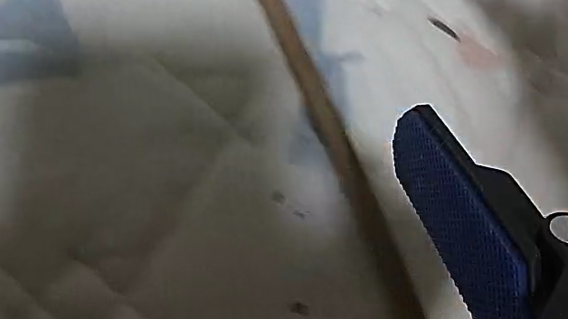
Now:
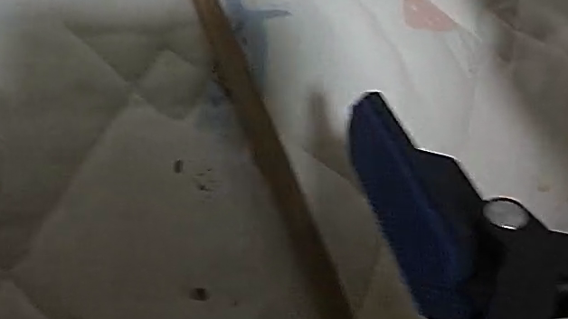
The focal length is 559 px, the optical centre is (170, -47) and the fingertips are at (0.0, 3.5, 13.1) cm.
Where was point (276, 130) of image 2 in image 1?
[359, 162]
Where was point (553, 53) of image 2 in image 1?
out of view
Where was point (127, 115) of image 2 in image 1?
[227, 151]
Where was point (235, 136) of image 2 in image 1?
[324, 168]
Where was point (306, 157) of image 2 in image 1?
[384, 185]
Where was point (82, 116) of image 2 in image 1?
[187, 152]
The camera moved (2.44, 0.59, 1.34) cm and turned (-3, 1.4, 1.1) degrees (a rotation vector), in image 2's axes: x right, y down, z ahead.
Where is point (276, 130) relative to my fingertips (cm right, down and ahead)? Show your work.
In image 1: (359, 162)
Lens distortion: too large to triangulate
Depth by eye ~ 13.9 cm
Right of the camera ~ 2.8 cm
Down from the camera ~ 4.7 cm
From the fingertips = (right, down, depth) - fingertips = (2.8, 4.7, 13.9) - (0.0, 3.5, 13.1) = (2.8, 1.2, 0.8) cm
Would closing now pinch that exact spot? maybe
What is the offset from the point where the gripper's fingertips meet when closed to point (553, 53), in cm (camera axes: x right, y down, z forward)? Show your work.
In image 1: out of view, so can't triangulate
Depth by eye ~ 17.1 cm
Right of the camera ~ 14.4 cm
Down from the camera ~ 3.8 cm
From the fingertips = (right, down, depth) - fingertips = (14.4, 3.8, 17.1) - (0.0, 3.5, 13.1) = (14.4, 0.3, 4.0) cm
Would closing now pinch that exact spot? no
